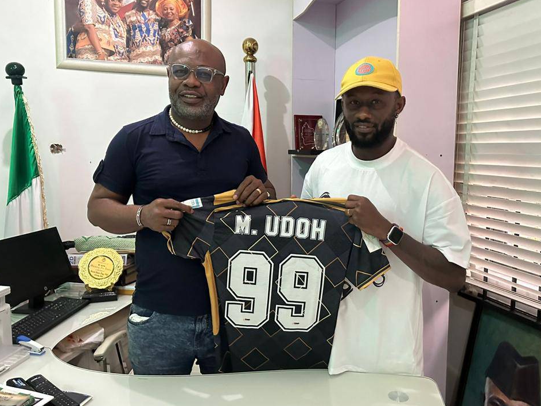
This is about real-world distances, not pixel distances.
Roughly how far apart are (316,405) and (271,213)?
58 centimetres

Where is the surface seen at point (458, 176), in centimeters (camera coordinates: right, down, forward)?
(93, -13, 209)

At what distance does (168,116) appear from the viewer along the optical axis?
1472 mm

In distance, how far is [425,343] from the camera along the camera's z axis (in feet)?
6.70

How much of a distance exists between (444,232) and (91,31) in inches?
93.9

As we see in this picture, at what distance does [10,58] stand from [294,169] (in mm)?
1904

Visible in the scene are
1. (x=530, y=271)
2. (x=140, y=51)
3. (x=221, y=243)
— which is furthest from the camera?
(x=140, y=51)

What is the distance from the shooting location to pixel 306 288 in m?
1.33

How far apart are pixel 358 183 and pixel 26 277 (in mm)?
1637

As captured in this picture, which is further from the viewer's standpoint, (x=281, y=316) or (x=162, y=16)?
(x=162, y=16)

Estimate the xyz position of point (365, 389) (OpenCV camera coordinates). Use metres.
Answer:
(0.29, 0.57, 1.30)

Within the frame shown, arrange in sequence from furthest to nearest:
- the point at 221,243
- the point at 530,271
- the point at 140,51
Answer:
the point at 140,51
the point at 530,271
the point at 221,243

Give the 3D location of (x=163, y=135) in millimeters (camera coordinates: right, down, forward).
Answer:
(-358, -227, 1426)

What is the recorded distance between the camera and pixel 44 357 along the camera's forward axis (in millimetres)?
1545

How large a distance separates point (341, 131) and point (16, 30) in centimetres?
200

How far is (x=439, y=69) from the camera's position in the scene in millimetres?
1909

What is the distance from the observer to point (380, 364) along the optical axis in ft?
4.48

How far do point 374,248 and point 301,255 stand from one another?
0.22 m

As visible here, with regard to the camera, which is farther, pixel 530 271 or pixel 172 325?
pixel 530 271

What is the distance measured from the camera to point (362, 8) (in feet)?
8.67

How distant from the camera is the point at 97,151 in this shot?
2737 millimetres

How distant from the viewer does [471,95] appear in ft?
6.53

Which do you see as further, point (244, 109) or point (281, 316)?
point (244, 109)
